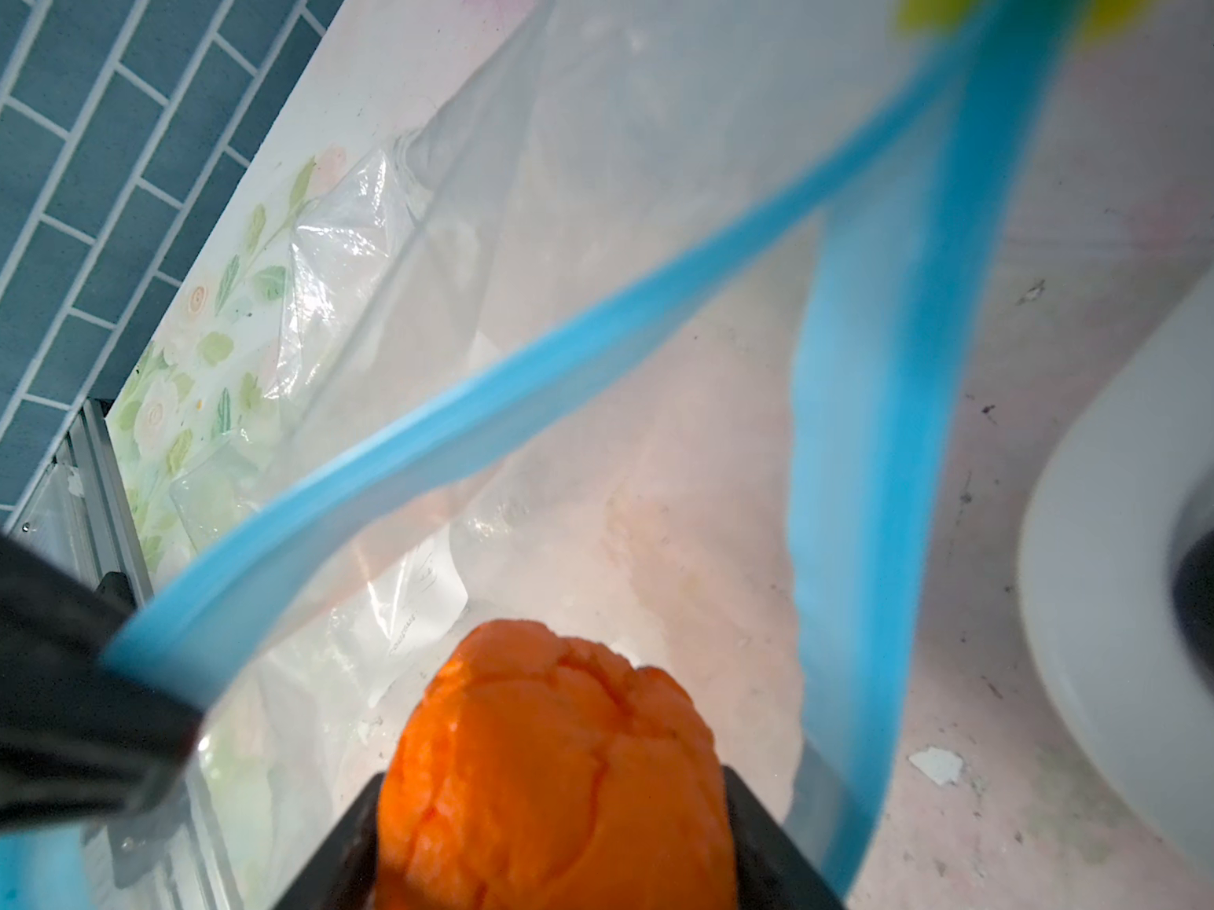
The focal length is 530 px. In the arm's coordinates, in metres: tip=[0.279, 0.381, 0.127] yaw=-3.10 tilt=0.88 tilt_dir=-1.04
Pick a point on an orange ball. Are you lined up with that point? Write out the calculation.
Orange ball: at (555, 829)
Going straight down, the gripper lands at: (538, 795)
Gap right in the image ≈ 0.017 m
Gap up in the image ≈ 0.002 m
Image right, in the arm's axes = (cos(yaw), sin(yaw)) = (cos(-3.10), sin(-3.10)) = (-0.999, -0.042)
Image up, in the arm's axes = (-sin(yaw), cos(yaw)) = (0.042, -0.999)
Move = gap right × image right + gap up × image up = 0.017 × (-0.999, -0.042) + 0.002 × (0.042, -0.999) = (-0.017, -0.003) m
New position = tip + move = (0.279, 0.381) + (-0.017, -0.003) = (0.262, 0.378) m
Distance to move = √((-0.017)² + (-0.003)²) = 0.017 m
Lined up (within 0.02 m)? 0.017 < 0.02, so yes
